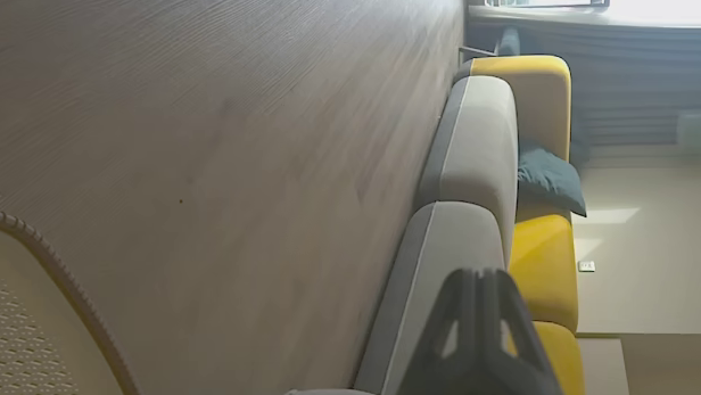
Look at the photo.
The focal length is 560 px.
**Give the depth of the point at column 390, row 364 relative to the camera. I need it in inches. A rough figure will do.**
53 inches.

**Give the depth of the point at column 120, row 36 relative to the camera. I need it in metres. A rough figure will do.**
0.73 metres.

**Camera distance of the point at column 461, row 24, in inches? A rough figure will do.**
125 inches.

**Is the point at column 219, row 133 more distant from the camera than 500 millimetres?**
Yes.

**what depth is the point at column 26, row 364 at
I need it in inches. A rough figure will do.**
20 inches.

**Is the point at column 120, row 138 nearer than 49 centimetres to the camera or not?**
No.

